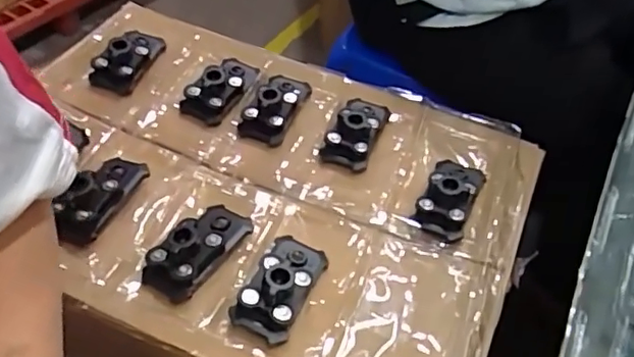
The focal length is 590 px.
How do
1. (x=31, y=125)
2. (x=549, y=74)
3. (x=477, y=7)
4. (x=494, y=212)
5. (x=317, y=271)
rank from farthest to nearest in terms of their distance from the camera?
(x=549, y=74) > (x=477, y=7) > (x=494, y=212) > (x=317, y=271) > (x=31, y=125)

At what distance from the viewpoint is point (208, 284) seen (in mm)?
507

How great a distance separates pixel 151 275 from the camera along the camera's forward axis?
51.1 cm

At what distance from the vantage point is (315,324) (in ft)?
1.64

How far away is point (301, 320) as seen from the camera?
50.7 cm

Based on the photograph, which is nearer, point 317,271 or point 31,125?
point 31,125

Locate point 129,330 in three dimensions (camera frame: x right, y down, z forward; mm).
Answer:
(-153, 125, 480)

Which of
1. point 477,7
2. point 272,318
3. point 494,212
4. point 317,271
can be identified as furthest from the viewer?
point 477,7

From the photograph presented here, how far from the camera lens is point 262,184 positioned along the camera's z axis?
61.9cm

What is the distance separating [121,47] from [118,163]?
16.3cm

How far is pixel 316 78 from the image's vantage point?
0.72 meters

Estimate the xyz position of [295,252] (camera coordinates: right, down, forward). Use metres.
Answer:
(-0.020, 0.068, 0.539)

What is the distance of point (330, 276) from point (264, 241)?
7.0 cm

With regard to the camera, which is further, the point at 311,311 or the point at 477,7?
the point at 477,7

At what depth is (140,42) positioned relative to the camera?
2.378 ft

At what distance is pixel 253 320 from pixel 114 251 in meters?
0.24

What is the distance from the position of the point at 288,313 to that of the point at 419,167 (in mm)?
256

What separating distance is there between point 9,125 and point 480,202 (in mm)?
473

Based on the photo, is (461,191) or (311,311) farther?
(461,191)

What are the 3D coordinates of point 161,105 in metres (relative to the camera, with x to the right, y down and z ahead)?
(-0.186, -0.087, 0.701)

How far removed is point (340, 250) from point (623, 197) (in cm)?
26.6

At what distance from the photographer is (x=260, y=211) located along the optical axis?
58.3 cm

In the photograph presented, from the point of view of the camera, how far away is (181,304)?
503 millimetres
